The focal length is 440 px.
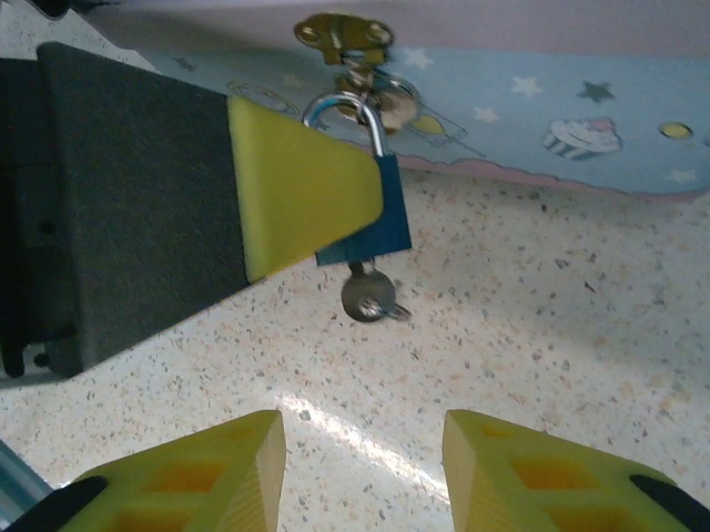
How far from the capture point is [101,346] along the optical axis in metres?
0.079

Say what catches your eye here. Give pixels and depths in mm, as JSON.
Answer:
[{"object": "pale blue cartoon-printed tin", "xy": [555, 100], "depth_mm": 97}, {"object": "padlock", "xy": [393, 226], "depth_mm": 106}, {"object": "key", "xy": [368, 297], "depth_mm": 110}]

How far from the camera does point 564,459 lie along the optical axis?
0.229 ft

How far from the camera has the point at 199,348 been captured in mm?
224

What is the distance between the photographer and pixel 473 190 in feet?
0.553

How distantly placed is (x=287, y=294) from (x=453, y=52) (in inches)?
5.33

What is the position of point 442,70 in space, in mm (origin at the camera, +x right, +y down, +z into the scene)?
(19, -46, 98)

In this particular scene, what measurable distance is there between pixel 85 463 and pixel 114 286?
0.242 meters

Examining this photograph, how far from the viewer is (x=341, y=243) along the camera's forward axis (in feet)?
0.344

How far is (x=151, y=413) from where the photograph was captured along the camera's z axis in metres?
0.236

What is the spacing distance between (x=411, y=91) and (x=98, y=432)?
0.262m

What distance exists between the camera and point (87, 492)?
61 mm

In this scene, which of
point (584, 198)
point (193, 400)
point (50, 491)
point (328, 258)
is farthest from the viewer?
point (50, 491)

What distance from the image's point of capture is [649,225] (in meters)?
0.144

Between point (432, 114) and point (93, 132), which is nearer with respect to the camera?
point (93, 132)

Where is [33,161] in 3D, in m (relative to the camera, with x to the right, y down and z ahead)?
(-0.060, -0.020, 0.079)

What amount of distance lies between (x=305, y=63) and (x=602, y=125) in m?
0.074

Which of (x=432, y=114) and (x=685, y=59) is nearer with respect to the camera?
(x=685, y=59)
